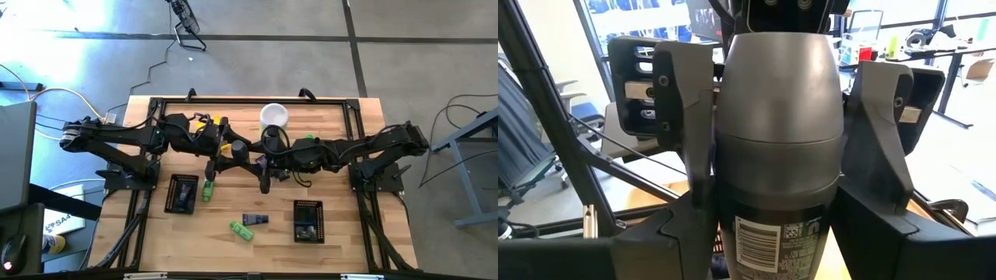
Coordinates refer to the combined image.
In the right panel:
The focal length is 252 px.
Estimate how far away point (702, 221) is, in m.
0.074
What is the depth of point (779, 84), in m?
0.069
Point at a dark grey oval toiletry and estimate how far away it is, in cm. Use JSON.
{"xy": [779, 117], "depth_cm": 7.0}
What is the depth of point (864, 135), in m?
0.102
